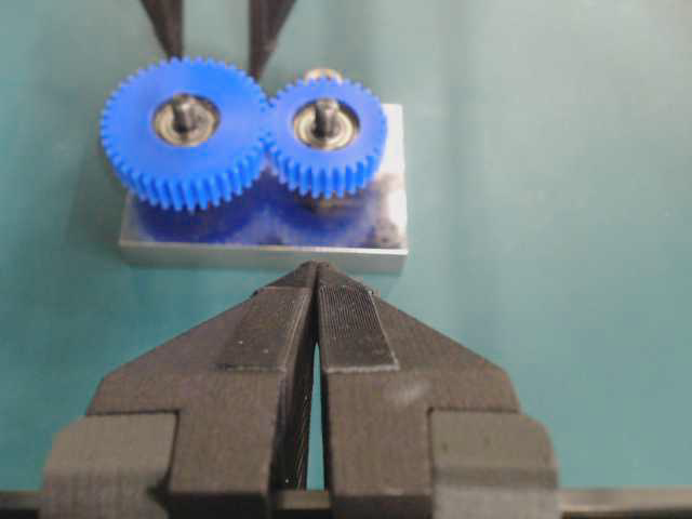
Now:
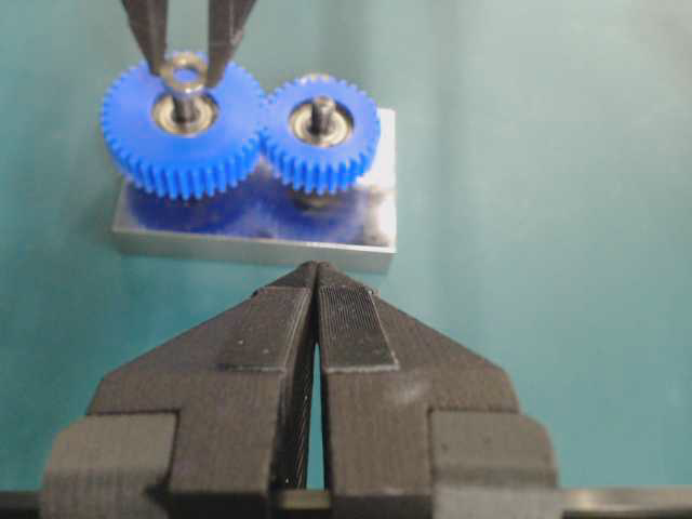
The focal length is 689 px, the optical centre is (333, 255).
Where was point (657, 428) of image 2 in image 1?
[685, 425]
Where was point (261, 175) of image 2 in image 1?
[266, 181]
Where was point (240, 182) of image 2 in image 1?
[245, 189]
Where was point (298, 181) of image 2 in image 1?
[305, 186]
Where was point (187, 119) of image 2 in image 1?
[188, 128]
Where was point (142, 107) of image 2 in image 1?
[142, 118]
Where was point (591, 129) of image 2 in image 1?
[605, 116]
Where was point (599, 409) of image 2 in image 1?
[623, 407]
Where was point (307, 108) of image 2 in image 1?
[310, 111]
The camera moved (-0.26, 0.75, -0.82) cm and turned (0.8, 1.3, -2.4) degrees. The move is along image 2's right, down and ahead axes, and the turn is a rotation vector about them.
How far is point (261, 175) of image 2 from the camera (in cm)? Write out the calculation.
Match in image 1: (266, 181)
Lens distortion: small
Corrected for the turn = (266, 181) rotated by (-0.8, -1.3, 2.4) degrees = (253, 187)
Parallax in y = 187 − 175 = 12 px
Pixels from centre = 187 − 255 = -68 px
Depth = (focal length × move down − pixels from centre × move ahead) / parallax = (689 × 0.75 − (-68) × (-0.82)) / 12 = (516.75 − 55.76) / 12 = 460.99 / 12 = 38.4 cm
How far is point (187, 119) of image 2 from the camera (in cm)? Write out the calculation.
Match in image 1: (188, 128)
Lens distortion: small
Corrected for the turn = (188, 128) rotated by (-0.8, -1.3, 2.4) degrees = (177, 131)
Parallax in y = 131 − 119 = 12 px
Pixels from centre = 131 − 255 = -124 px
Depth = (focal length × move down − pixels from centre × move ahead) / parallax = (689 × 0.75 − (-124) × (-0.82)) / 12 = (516.75 − 101.68) / 12 = 415.07 / 12 = 34.6 cm
